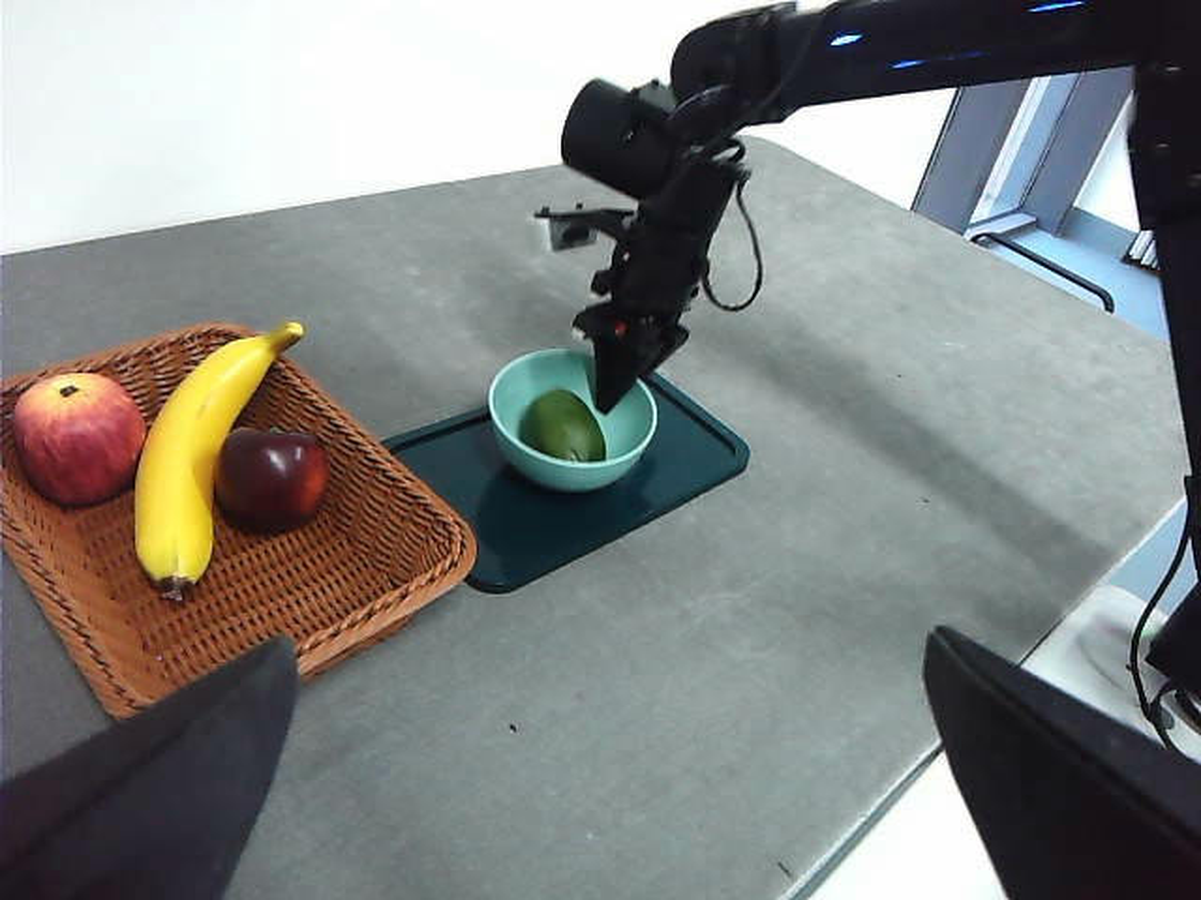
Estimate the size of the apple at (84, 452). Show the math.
True size ≈ 7.9 cm
Endpoints: (65, 373), (97, 502)
Apparent size = √((97 − 65)² + (502 − 373)²) = 133 px
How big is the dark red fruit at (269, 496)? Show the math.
True size ≈ 6.3 cm
Endpoints: (265, 532), (277, 434)
Apparent size = √((277 − 265)² + (532 − 434)²) = 99 px
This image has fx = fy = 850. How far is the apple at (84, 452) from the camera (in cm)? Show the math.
Distance = focal length × true size / apparent size = 850 × 7.9 / 133 = 50.5 cm
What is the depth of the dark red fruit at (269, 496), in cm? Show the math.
Distance = focal length × true size / apparent size = 850 × 6.3 / 99 = 54.1 cm
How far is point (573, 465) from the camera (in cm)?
58.7
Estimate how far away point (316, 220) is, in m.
0.88
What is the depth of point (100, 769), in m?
0.09
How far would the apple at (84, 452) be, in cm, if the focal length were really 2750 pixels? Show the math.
Distance = focal length × true size / apparent size = 2750 × 7.9 / 133 = 163.3 cm
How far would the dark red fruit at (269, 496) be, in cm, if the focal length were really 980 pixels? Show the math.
Distance = focal length × true size / apparent size = 980 × 6.3 / 99 = 62.4 cm
